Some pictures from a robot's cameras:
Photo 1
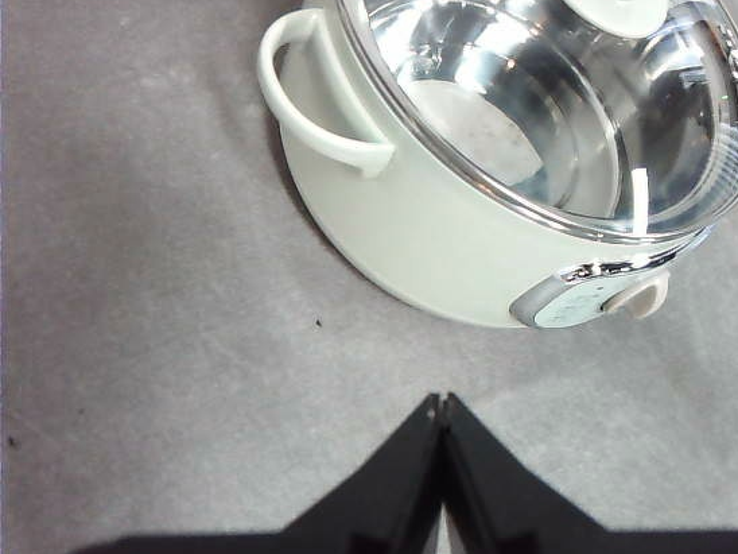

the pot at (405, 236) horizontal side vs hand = left
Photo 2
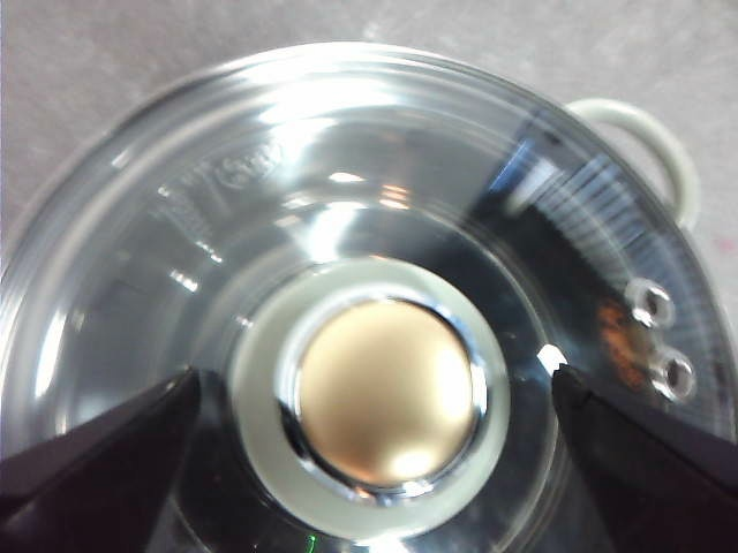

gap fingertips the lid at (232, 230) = 9 centimeters
